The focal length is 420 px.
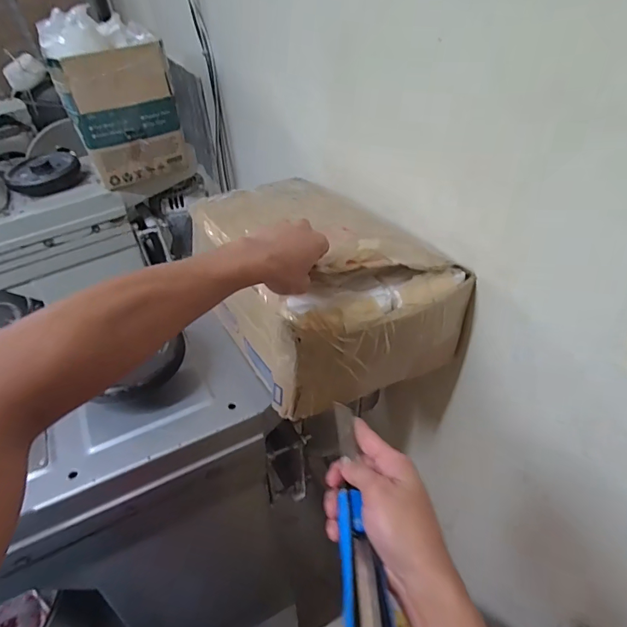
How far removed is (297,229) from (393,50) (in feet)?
1.255

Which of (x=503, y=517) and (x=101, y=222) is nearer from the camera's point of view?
(x=503, y=517)

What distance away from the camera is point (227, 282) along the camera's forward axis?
0.360 m

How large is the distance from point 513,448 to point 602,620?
11.36 inches

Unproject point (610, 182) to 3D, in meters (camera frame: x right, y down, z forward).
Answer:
(0.282, -0.125, 0.427)

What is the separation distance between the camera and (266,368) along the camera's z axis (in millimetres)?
610

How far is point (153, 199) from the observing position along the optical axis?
1293 millimetres

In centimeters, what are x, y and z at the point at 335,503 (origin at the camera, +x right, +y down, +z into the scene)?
(1.8, 16.2, 36.4)

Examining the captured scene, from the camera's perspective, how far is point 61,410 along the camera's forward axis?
26.6cm

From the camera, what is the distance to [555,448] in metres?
0.622

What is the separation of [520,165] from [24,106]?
2102 mm

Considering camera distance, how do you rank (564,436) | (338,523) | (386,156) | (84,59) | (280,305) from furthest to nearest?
(84,59), (386,156), (564,436), (280,305), (338,523)

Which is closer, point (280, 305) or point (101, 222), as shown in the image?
point (280, 305)

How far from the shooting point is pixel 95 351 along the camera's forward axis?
0.269m

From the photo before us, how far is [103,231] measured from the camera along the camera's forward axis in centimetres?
114.7

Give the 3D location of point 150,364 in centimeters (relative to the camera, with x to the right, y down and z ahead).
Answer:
(-22.9, 7.1, 57.7)

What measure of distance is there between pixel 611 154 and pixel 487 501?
62.7 centimetres

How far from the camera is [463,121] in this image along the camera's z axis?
0.564 metres

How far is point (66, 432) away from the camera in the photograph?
57.3cm

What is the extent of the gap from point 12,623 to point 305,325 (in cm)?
99.7

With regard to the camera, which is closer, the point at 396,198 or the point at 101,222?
the point at 396,198

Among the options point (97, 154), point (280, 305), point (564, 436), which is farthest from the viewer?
point (97, 154)

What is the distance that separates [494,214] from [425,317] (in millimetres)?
158
